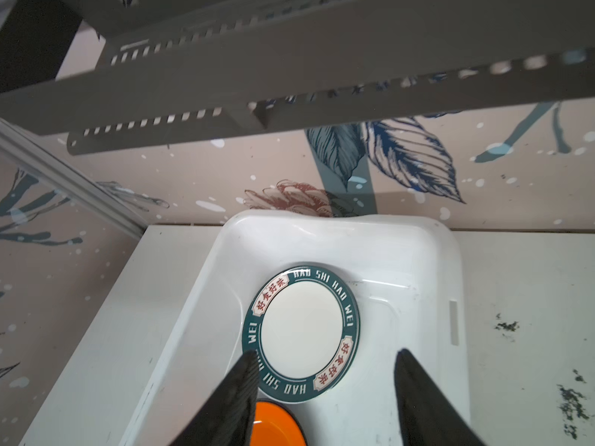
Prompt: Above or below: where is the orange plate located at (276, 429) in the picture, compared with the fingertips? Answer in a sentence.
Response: In the picture, the orange plate located at (276, 429) is below the fingertips.

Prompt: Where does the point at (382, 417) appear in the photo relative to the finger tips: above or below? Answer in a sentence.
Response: In the photo, the point at (382, 417) is below the finger tips.

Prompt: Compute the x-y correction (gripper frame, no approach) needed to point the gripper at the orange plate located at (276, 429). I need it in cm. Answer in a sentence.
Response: Relative to where the gripper currently aims, the orange plate lies 6.3 cm to the left and 29.0 cm down.

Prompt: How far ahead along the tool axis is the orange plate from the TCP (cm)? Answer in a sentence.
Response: In the pointing direction, the distance still to close between the jaws and the orange plate is 11.5 cm.

